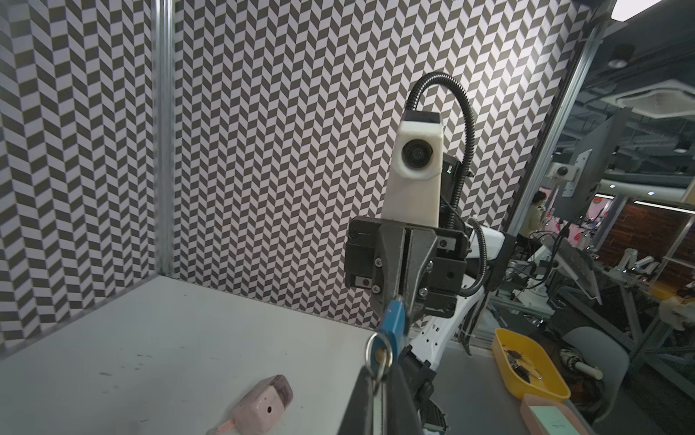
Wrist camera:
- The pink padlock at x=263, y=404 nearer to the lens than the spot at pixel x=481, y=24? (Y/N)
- Y
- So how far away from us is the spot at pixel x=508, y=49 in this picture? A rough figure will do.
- 60 centimetres
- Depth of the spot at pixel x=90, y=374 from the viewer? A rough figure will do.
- 44 centimetres
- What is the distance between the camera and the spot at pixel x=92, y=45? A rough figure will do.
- 48 centimetres
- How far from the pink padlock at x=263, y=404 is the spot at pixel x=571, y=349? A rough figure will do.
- 127 centimetres
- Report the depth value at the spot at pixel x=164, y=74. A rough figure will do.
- 61 centimetres
